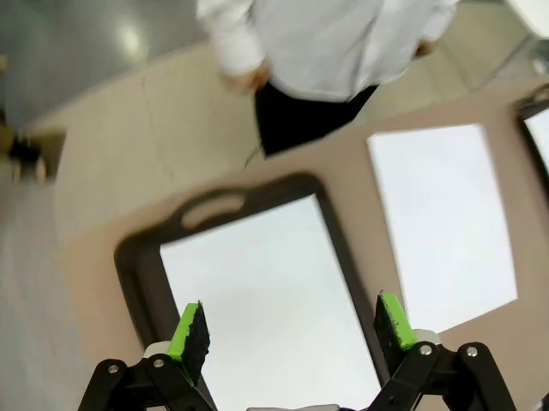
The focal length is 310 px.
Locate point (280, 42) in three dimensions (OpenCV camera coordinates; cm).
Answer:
(0.9, -25.4, 42.4)

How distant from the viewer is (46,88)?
1343 millimetres

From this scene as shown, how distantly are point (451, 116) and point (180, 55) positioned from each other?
1360mm

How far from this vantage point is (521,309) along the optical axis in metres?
0.379

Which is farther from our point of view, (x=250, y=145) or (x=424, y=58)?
(x=424, y=58)

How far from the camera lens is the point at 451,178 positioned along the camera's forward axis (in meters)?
0.417

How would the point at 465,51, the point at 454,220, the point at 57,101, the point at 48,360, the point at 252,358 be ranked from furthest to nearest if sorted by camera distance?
the point at 465,51
the point at 57,101
the point at 48,360
the point at 454,220
the point at 252,358

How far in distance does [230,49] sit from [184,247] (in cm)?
29.9

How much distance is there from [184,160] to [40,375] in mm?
1308

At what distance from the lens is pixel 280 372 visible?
1.165ft

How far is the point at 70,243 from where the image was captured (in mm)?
391

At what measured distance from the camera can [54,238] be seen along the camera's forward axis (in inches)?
47.03

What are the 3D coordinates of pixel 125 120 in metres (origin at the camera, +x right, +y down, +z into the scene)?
(-0.700, -0.422, 1.304)

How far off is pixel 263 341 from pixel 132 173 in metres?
1.126

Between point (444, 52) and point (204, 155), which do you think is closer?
point (204, 155)

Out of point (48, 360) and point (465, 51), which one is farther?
point (465, 51)

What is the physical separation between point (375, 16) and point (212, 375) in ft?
1.761

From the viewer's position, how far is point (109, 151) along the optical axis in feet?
4.177

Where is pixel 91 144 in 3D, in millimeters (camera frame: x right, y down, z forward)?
(-873, -313, 1280)

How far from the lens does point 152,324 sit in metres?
0.362

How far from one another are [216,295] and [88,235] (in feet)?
0.685

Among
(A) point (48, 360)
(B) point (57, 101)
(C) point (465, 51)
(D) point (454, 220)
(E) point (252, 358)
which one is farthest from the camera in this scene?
(C) point (465, 51)

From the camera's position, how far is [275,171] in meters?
0.407
